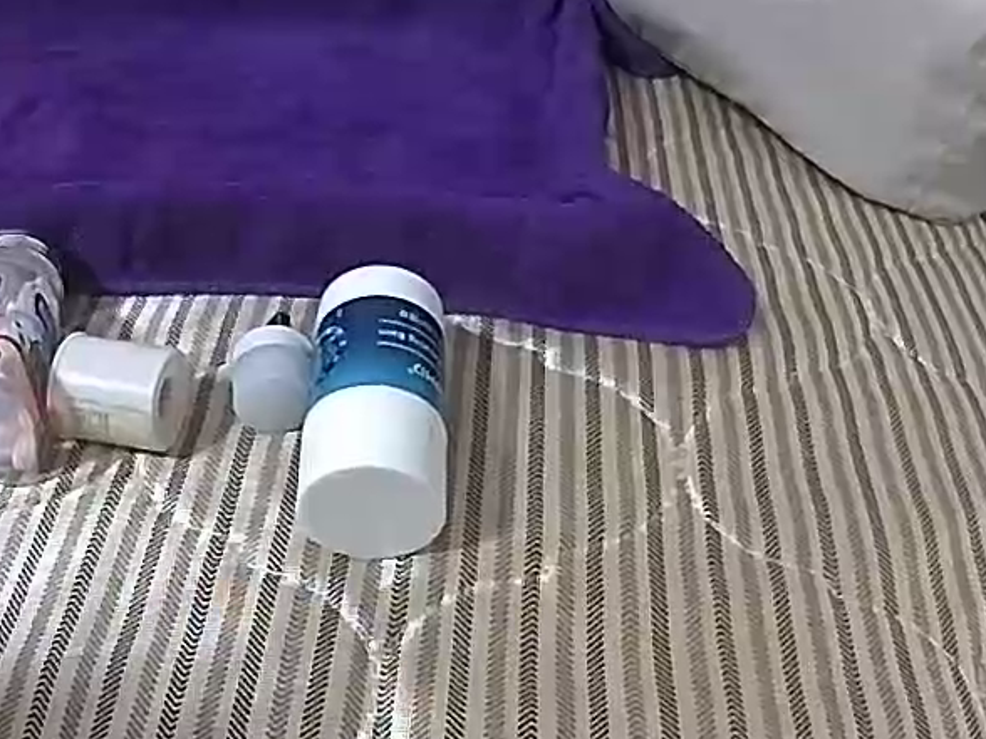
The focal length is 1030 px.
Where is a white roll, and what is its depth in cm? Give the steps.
Pixel: (106, 394)
Edge pixels: (110, 443), (127, 341)
Size in the image = √((127 - 110)² + (443 - 341)²) = 103 px
Real size ≈ 2.8 cm
Depth = focal length · real size / size in the image = 1030 · 2.8 / 103 = 28.0 cm
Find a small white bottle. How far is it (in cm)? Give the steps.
Pixel: (376, 424)
Edge pixels: (309, 408), (443, 414)
Size in the image = √((443 - 309)² + (414 - 408)²) = 134 px
Real size ≈ 3.2 cm
Depth = focal length · real size / size in the image = 1030 · 3.2 / 134 = 24.6 cm
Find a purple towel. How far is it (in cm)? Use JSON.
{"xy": [180, 121], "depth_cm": 38.9}
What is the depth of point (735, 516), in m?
0.265
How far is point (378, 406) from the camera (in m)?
0.244
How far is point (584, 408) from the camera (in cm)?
29.1
